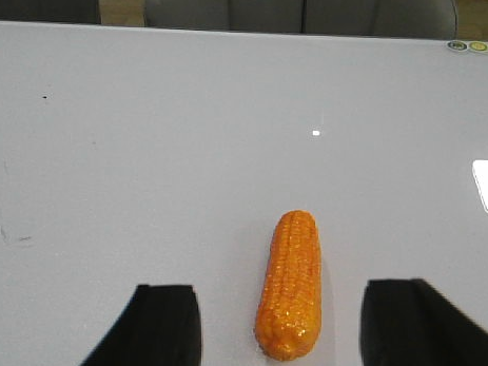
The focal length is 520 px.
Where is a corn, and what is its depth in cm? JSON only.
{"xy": [290, 312], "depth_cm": 34.9}
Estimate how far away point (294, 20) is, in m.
0.866
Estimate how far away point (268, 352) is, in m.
0.355
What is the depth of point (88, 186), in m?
0.499
